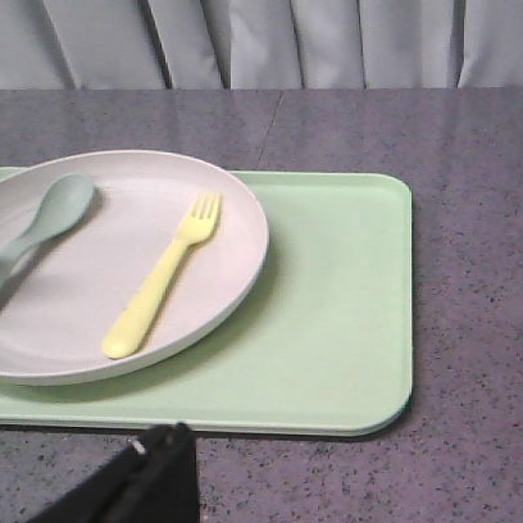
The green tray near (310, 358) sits 261mm from the gripper's fingertips.
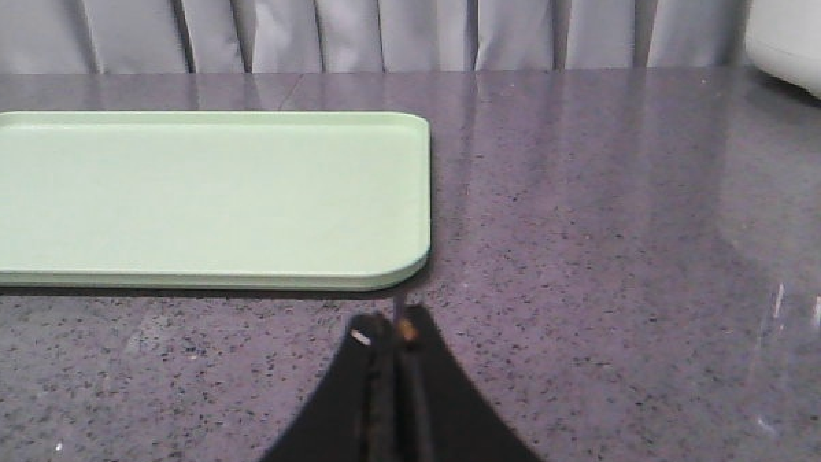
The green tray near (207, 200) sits 324mm from the gripper's fingertips.
